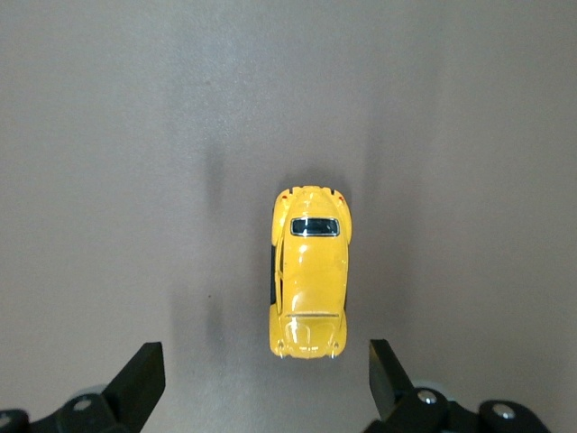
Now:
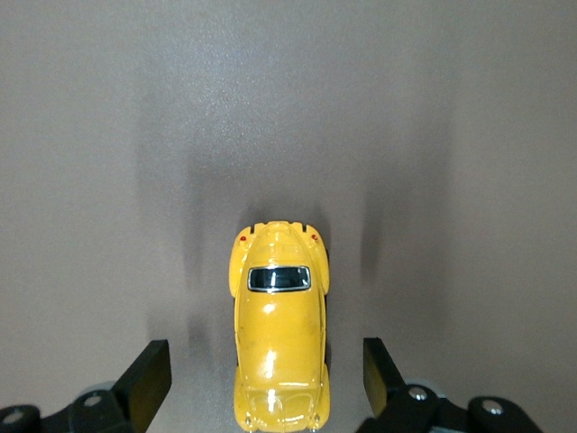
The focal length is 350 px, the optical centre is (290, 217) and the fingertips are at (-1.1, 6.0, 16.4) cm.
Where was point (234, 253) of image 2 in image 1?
[277, 209]
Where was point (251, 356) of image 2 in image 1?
[289, 288]
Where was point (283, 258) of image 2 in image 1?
[317, 212]
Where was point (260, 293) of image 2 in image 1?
[300, 237]
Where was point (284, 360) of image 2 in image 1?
[315, 292]
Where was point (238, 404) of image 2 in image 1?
[273, 332]
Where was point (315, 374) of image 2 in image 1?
[339, 304]
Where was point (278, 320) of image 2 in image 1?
[312, 259]
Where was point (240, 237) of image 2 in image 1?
[281, 196]
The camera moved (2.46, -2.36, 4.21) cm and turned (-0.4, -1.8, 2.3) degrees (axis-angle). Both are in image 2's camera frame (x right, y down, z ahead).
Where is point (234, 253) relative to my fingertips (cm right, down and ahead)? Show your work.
Match in image 1: (277, 209)
Lens distortion: small
Corrected for the turn = (277, 209) rotated by (0.4, 1.8, -2.3) degrees = (288, 207)
Shift in x = 288 - 234 = 54 px
Pixels from centre = 288 - 290 = -2 px
Depth = (focal length * move right - pixels from centre * move ahead) / shift = (350 * 2.46 - (-2) * 4.21) / 54 = (861 - (-8.42)) / 54 = 869.42 / 54 = 16.1 cm
Right of the camera = (x - centre x) * depth / focal length = (234 - 290) * 16.1 / 350 = -2.6 cm
Down from the camera = (y - centre y) * depth / focal length = (253 - 217) * 16.1 / 350 = 1.7 cm
From the fingertips = (right, down, depth) - fingertips = (-2.6, 1.7, 16.1) - (-1.1, 6.0, 16.4) = (-1.5, -4.3, -0.3) cm
Between the fingers? no
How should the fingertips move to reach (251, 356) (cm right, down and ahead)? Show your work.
Match in image 1: (289, 288)
Lens distortion: small
Corrected for the turn = (289, 288) rotated by (0.4, 1.8, -2.3) degrees = (303, 285)
Shift in y = 285 - 356 = -71 px
Pixels from centre = 285 - 217 = 68 px
Depth = (focal length * move down - pixels from centre * move ahead) / shift = (350 * (-2.36) - 68 * 4.21) / (-71) = (-826 - 286.28) / (-71) = -1112.28 / (-71) = 15.7 cm
Right of the camera = (x - centre x) * depth / focal length = (251 - 290) * 15.7 / 350 = -1.7 cm
Down from the camera = (y - centre y) * depth / focal length = (356 - 217) * 15.7 / 350 = 6.2 cm
From the fingertips = (right, down, depth) - fingertips = (-1.7, 6.2, 15.7) - (-1.1, 6.0, 16.4) = (-0.6, 0.2, -0.7) cm
Between the fingers? yes
